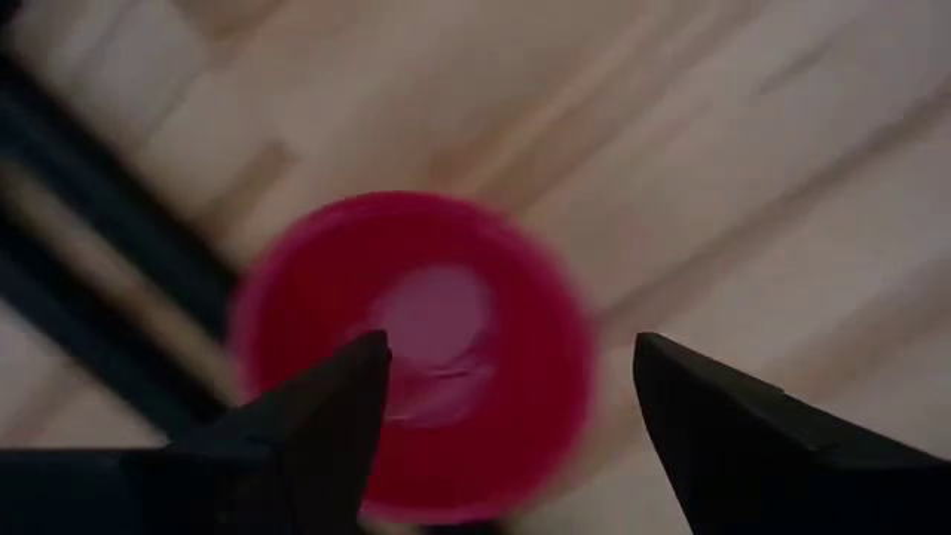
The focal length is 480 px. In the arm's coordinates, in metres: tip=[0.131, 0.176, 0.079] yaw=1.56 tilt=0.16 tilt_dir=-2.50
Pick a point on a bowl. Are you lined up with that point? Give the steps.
Bowl: pixel (409, 349)
Going straight down, the gripper lands at: (526, 274)
Gap right in the image ≈ -0.045 m
Gap up in the image ≈ -0.029 m
Image right, in the arm's axes = (cos(yaw), sin(yaw)) = (cos(1.56), sin(1.56)) = (0.011, 1.000)
Image up, in the arm's axes = (-sin(yaw), cos(yaw)) = (-1.000, 0.011)
Move = gap right * image right + gap up * image up = -0.045 * (0.011, 1.000) + (-0.029) * (-1.000, 0.011) = (0.029, -0.045) m
Goal = tip + move = (0.131, 0.176) + (0.029, -0.045) = (0.160, 0.131) m
Distance to move = sqrt(0.029^2 + (-0.045)^2) = 0.054 m
Lined up (within 0.02 m)? 0.054 >= 0.02, so no
